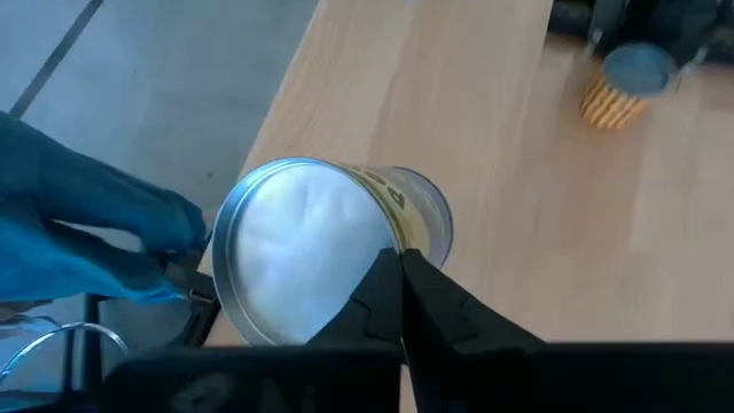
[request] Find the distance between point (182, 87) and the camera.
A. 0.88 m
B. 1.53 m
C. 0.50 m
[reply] B.
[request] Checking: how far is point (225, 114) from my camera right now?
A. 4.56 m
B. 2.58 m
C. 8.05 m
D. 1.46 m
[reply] D.
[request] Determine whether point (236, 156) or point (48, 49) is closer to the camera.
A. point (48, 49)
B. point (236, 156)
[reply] B.
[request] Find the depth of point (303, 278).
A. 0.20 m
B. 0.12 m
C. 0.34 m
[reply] B.
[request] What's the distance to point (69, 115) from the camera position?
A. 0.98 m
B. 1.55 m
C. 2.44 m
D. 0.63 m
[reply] B.
